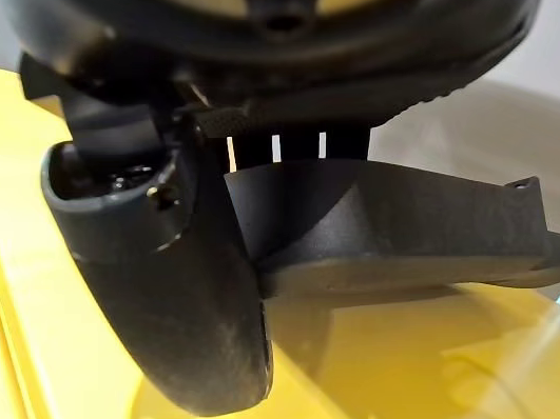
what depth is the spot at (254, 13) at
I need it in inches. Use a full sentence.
The spot at (254, 13) has a depth from the camera of 1.9 inches.
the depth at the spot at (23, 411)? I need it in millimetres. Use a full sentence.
Looking through the camera, the spot at (23, 411) is about 93 millimetres away.
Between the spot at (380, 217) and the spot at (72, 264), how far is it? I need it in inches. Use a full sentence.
The distance from the spot at (72, 264) to the spot at (380, 217) is 6.2 inches.
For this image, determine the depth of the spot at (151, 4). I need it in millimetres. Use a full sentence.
The distance between the lens and the spot at (151, 4) is 47 millimetres.
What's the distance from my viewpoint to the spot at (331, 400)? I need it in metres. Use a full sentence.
In camera coordinates, the spot at (331, 400) has a depth of 0.136 metres.
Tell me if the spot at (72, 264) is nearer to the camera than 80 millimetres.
Nope
